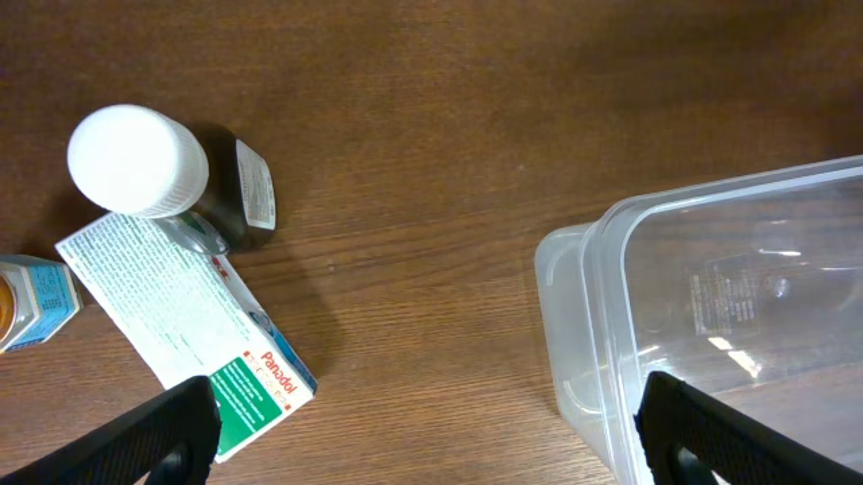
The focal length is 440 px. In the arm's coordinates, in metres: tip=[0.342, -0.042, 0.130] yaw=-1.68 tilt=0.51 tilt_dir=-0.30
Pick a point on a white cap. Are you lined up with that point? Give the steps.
White cap: pixel (139, 167)
Going straight down, the gripper lands at: (403, 316)
Gap right in the image: about -0.076 m
Gap up in the image: about 0.055 m
Image right, in the arm's axes = (cos(yaw), sin(yaw)) = (cos(-1.68), sin(-1.68)) = (-0.109, -0.994)
Image up, in the arm's axes = (-sin(yaw), cos(yaw)) = (0.994, -0.109)
Move = gap right * image right + gap up * image up = -0.076 * (-0.109, -0.994) + 0.055 * (0.994, -0.109) = (0.063, 0.070) m
Goal = tip + move = (0.342, -0.042) + (0.063, 0.070) = (0.405, 0.028) m
Distance to move = sqrt(0.063^2 + 0.070^2) = 0.094 m
Lined up (within 0.02 m)? 0.094 >= 0.02, so no
